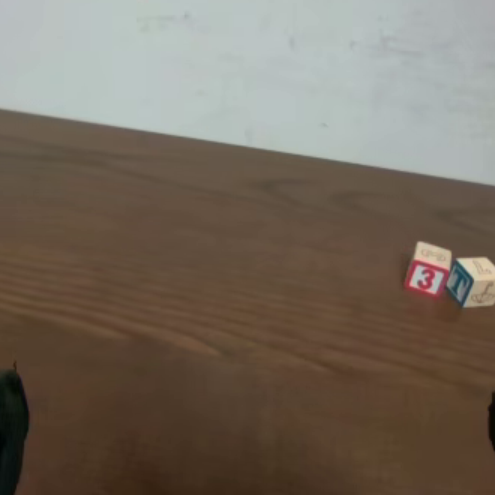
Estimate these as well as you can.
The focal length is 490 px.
| the football-printed block at pixel 428,272 real width | 3 centimeters |
